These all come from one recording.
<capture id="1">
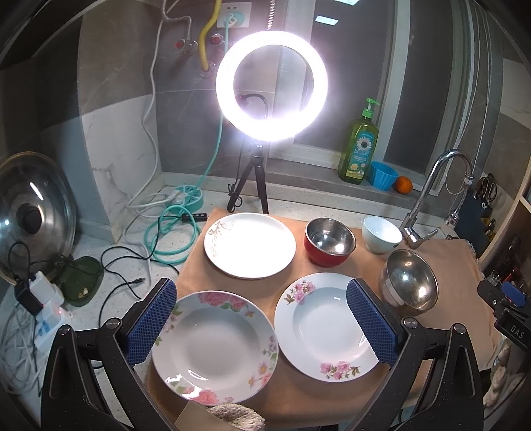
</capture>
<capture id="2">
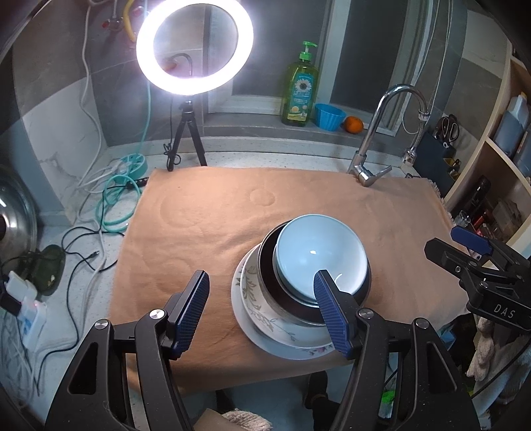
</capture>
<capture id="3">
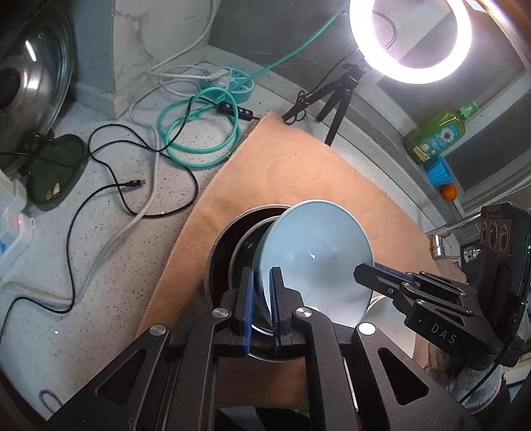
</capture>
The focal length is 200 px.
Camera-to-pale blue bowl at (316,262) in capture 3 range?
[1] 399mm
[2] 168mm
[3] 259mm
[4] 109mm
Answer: 2
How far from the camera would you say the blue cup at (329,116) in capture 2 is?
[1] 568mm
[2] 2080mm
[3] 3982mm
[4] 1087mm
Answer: 1
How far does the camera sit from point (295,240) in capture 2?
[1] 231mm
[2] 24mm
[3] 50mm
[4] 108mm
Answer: 1
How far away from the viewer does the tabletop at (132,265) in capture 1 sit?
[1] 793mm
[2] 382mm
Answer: 2
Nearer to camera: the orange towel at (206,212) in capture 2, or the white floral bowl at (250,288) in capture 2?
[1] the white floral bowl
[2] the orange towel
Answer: 1
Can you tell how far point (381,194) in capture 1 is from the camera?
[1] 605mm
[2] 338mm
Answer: 1
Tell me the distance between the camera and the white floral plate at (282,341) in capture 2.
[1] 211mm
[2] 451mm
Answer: 1
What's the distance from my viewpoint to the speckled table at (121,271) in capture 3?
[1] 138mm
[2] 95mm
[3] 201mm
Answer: 3
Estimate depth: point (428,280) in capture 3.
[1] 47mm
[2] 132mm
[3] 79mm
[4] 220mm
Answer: 2
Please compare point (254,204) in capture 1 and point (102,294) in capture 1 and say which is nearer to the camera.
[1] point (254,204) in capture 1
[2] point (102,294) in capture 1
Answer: 2
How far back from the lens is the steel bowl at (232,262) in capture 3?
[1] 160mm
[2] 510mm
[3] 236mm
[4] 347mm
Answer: 1
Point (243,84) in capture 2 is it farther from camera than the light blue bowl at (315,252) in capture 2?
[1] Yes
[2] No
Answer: 1
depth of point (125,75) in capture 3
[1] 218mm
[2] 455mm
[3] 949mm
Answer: 1
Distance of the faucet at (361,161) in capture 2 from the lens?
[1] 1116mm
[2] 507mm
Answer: 2
